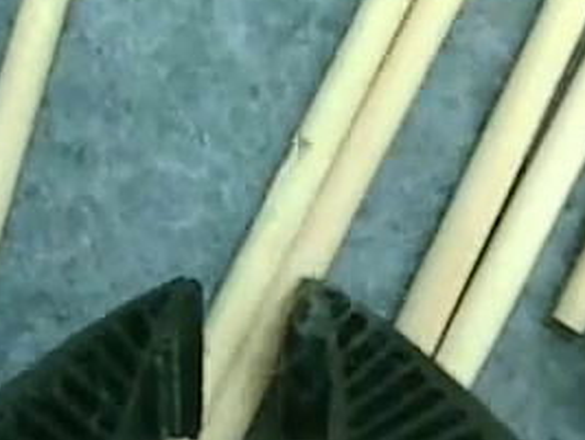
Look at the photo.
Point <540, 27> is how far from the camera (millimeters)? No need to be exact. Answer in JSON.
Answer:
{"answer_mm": 127}
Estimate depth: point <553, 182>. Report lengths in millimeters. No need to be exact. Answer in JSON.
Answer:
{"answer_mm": 127}
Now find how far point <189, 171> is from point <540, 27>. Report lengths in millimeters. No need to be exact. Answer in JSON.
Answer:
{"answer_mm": 49}
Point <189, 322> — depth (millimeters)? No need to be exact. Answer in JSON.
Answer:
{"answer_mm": 119}
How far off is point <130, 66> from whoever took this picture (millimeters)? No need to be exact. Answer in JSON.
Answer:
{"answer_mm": 129}
